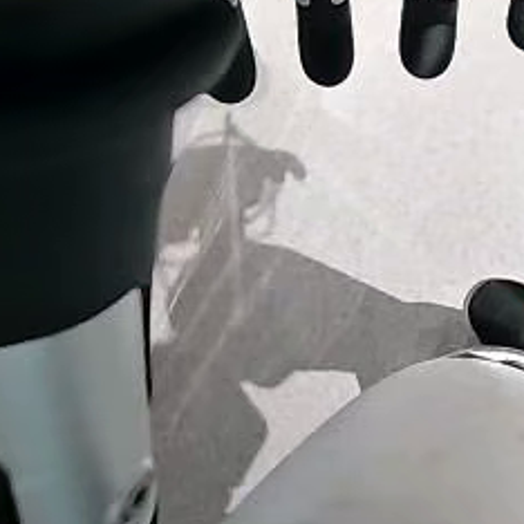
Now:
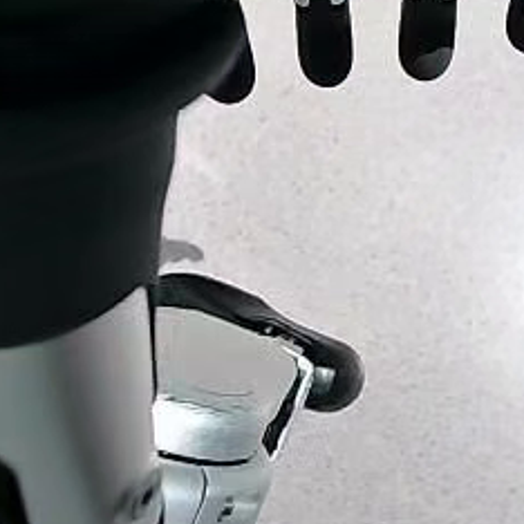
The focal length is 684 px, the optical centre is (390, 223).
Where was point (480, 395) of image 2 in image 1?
out of view
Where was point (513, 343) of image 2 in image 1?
out of view
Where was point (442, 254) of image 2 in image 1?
out of view
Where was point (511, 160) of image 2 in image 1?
out of view
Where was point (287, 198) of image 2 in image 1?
out of view
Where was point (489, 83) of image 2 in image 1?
out of view
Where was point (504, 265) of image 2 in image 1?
out of view
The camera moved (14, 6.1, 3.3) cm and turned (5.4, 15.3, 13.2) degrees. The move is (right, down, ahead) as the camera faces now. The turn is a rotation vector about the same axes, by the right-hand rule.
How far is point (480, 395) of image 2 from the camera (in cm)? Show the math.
Same point in image 1: out of view, so can't triangulate
Depth ≈ 61.6 cm
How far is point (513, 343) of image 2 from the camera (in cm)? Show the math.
Same point in image 1: out of view, so can't triangulate
Depth ≈ 61.9 cm
